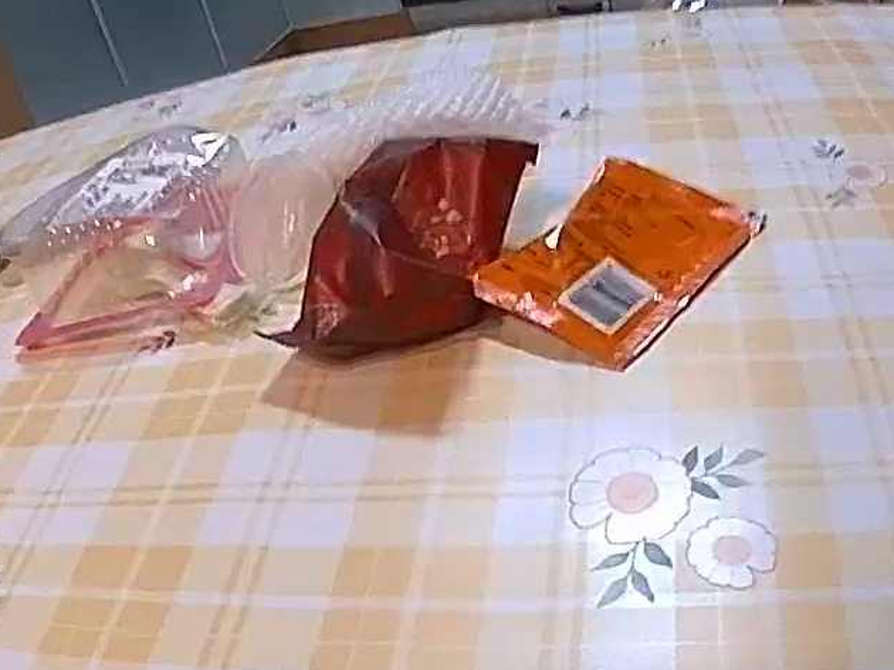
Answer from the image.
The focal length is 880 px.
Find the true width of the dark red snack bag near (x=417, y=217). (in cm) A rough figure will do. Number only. 7
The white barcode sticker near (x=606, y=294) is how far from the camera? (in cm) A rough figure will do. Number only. 33
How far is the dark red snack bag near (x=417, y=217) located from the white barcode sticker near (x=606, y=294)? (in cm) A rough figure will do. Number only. 8
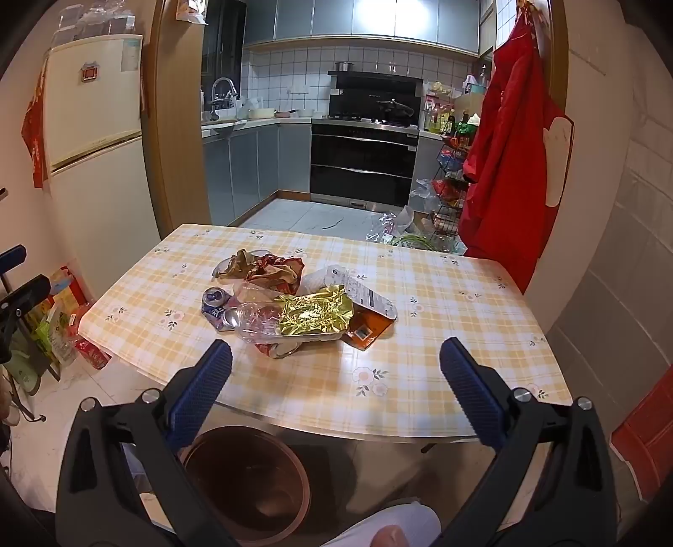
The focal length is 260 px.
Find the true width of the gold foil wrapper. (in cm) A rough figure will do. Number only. 12
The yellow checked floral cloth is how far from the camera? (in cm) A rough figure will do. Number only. 41
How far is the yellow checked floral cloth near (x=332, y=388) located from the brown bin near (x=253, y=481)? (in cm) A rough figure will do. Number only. 40
